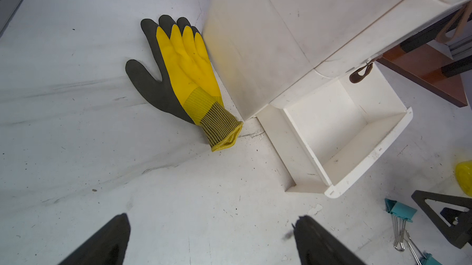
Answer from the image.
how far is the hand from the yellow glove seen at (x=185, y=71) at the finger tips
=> 22.9 cm
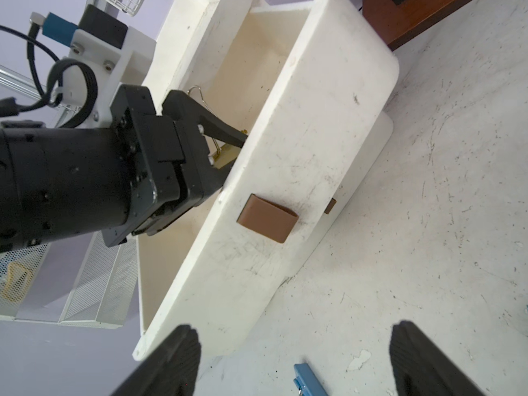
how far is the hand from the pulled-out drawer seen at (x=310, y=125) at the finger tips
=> 11.4 cm
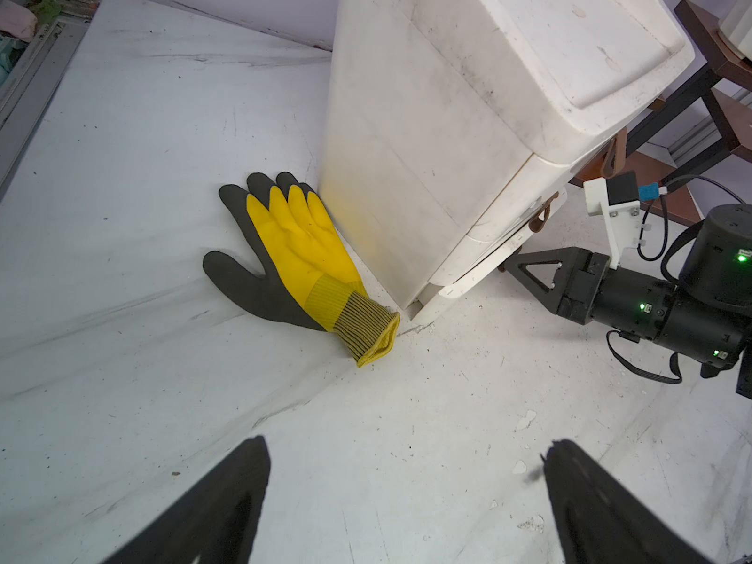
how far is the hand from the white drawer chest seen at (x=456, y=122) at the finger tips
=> 17.5 cm
